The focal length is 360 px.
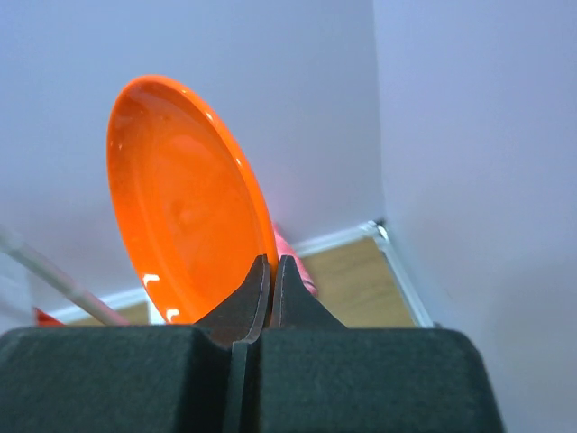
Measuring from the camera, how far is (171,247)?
8.99 inches

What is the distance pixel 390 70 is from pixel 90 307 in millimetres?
553

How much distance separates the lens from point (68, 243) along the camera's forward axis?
2.230ft

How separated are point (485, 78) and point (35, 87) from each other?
56.0cm

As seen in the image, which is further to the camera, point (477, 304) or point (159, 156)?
point (477, 304)

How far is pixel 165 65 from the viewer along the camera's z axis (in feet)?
1.633

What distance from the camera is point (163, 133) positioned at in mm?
187

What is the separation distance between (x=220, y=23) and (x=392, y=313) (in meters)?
0.542

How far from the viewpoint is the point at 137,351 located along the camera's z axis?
3.2 cm

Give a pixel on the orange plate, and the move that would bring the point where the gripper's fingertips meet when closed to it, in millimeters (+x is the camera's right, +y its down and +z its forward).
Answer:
(180, 198), offset (-58, -31, 57)

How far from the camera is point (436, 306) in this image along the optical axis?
0.620 m

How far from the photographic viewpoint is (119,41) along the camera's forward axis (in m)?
0.466

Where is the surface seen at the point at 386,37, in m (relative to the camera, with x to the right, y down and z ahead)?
(0.133, -0.251, 0.488)

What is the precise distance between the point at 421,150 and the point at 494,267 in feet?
0.610

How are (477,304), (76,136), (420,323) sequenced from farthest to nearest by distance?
(420,323) → (76,136) → (477,304)

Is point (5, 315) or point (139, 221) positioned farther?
point (5, 315)

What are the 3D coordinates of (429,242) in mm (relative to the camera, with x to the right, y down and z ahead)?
(228, 39, 580)

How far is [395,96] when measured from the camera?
529mm
